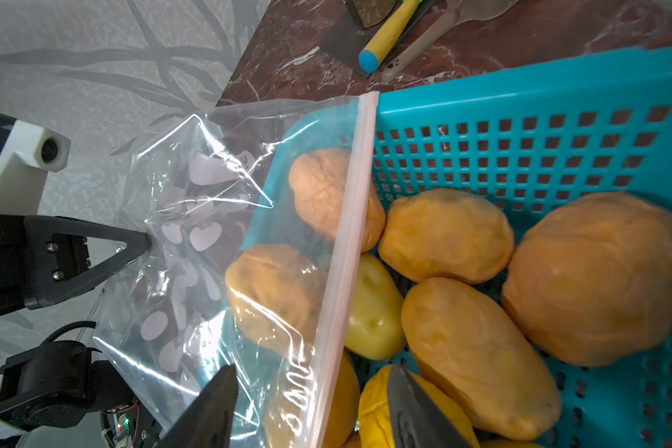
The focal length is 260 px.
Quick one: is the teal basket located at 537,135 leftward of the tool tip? No.
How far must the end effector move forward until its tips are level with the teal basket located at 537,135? 8.4 centimeters ahead.
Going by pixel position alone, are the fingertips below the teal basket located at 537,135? Yes.
